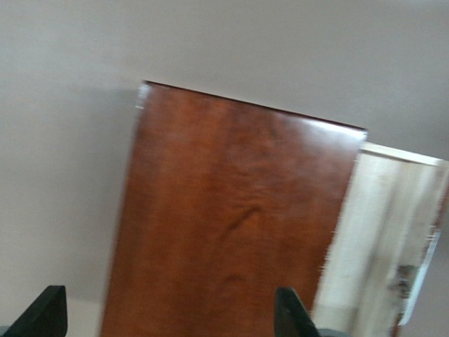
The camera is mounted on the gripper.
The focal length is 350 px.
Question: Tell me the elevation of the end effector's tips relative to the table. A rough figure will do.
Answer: 18 inches.

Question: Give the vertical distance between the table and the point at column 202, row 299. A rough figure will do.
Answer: 8 inches.

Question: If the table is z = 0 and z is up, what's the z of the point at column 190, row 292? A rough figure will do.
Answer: 8 inches.

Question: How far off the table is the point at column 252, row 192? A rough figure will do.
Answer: 8 inches.

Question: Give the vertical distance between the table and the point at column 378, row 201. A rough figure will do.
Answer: 5 inches.

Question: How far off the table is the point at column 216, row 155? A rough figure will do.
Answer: 8 inches.

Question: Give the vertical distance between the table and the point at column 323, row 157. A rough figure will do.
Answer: 8 inches.

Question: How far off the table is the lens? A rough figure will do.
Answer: 24 inches.

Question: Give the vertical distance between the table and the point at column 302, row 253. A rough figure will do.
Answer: 8 inches.

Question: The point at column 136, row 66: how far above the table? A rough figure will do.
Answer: 0 inches.

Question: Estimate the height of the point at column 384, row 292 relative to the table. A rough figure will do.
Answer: 6 inches.

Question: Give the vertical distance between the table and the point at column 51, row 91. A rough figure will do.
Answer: 0 inches.

